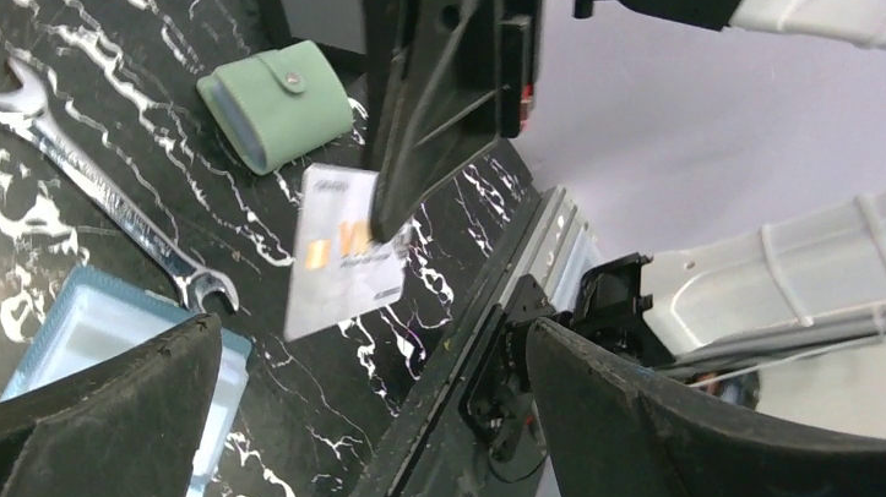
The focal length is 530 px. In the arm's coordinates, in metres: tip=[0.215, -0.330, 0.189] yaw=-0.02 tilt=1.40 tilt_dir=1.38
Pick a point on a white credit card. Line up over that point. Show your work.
White credit card: pixel (348, 269)
Where the gripper would land: (132, 412)
Error right in the image ≈ 0.012 m
Error up in the image ≈ 0.030 m
Image right, in the arm's axes = (cos(yaw), sin(yaw)) = (cos(-0.02), sin(-0.02)) = (1.000, -0.020)
Image up, in the arm's axes = (-sin(yaw), cos(yaw)) = (0.020, 1.000)
Move = error right · image right + error up · image up = 0.012 · (1.000, -0.020) + 0.030 · (0.020, 1.000) = (0.013, 0.030) m
Goal = tip + move = (0.215, -0.330) + (0.013, 0.030) = (0.228, -0.300) m
Length of the move = √(0.013² + 0.030²) = 0.033 m
Lined up already (within 0.02 m)? 0.033 ≥ 0.02, so no
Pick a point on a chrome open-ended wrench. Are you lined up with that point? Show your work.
Chrome open-ended wrench: pixel (16, 108)
Where the gripper would land: (132, 412)
Error right in the image ≈ -0.090 m
Error up in the image ≈ 0.143 m
Image right, in the arm's axes = (cos(yaw), sin(yaw)) = (cos(-0.02), sin(-0.02)) = (1.000, -0.020)
Image up, in the arm's axes = (-sin(yaw), cos(yaw)) = (0.020, 1.000)
Move = error right · image right + error up · image up = -0.090 · (1.000, -0.020) + 0.143 · (0.020, 1.000) = (-0.087, 0.145) m
Goal = tip + move = (0.215, -0.330) + (-0.087, 0.145) = (0.128, -0.185) m
Length of the move = √((-0.087)² + 0.145²) = 0.169 m
Lined up (within 0.02 m)? 0.169 ≥ 0.02, so no
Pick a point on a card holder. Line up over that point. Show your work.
Card holder: pixel (276, 99)
Where the gripper would land: (132, 412)
Error right in the image ≈ 0.042 m
Error up in the image ≈ 0.210 m
Image right, in the arm's axes = (cos(yaw), sin(yaw)) = (cos(-0.02), sin(-0.02)) = (1.000, -0.020)
Image up, in the arm's axes = (-sin(yaw), cos(yaw)) = (0.020, 1.000)
Move = error right · image right + error up · image up = 0.042 · (1.000, -0.020) + 0.210 · (0.020, 1.000) = (0.046, 0.209) m
Goal = tip + move = (0.215, -0.330) + (0.046, 0.209) = (0.261, -0.121) m
Length of the move = √(0.046² + 0.209²) = 0.214 m
Lined up already (within 0.02 m)? 0.214 ≥ 0.02, so no
